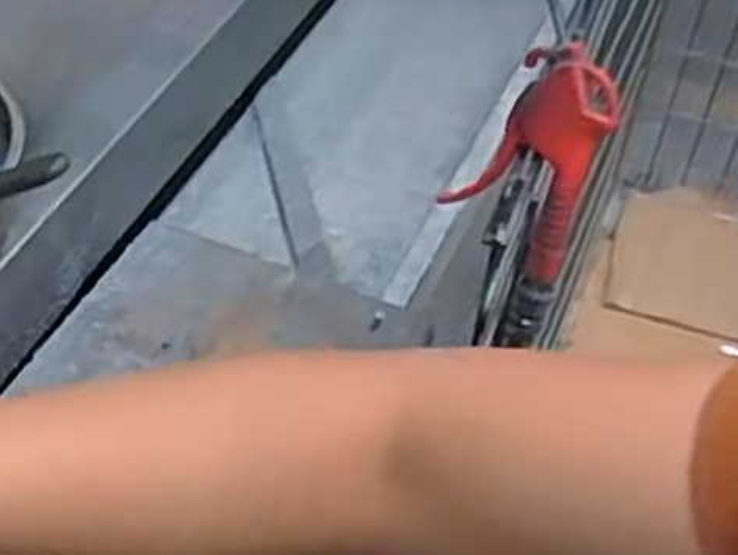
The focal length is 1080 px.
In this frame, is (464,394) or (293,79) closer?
(464,394)

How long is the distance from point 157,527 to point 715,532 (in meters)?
0.175

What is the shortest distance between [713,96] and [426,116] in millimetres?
777

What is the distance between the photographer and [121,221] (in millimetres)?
736

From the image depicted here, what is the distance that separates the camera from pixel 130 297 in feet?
2.188

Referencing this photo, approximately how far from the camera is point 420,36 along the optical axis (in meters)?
0.970

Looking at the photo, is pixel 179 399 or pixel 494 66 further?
pixel 494 66

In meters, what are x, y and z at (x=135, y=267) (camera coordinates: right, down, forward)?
(-0.150, -0.006, 0.685)

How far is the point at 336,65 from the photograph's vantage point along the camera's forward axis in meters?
0.957

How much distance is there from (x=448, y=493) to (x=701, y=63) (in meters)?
1.258

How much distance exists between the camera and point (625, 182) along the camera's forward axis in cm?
164.3

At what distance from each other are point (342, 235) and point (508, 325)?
185 millimetres

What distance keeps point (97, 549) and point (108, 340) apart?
0.944 feet

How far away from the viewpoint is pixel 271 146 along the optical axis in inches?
34.23

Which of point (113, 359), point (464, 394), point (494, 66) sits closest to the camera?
point (464, 394)

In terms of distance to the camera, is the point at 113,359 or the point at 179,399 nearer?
the point at 179,399

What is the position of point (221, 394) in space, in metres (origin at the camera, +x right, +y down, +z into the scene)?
(-0.050, 0.040, 0.369)

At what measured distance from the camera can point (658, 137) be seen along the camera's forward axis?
5.255 ft

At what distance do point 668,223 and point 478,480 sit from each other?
4.263 feet

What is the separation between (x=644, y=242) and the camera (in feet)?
5.107

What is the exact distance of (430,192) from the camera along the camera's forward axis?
825 mm

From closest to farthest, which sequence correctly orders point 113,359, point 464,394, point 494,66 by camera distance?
point 464,394 → point 113,359 → point 494,66

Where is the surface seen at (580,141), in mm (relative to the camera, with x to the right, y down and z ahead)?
(111, -73, 605)
